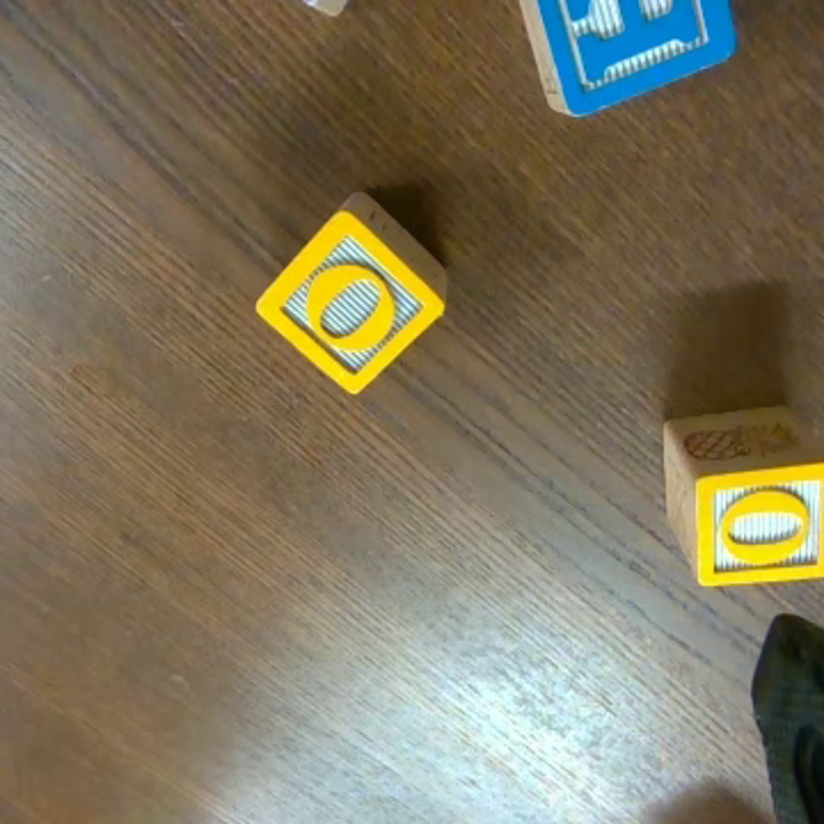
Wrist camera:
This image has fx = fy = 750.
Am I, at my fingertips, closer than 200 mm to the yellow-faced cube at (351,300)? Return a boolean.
true
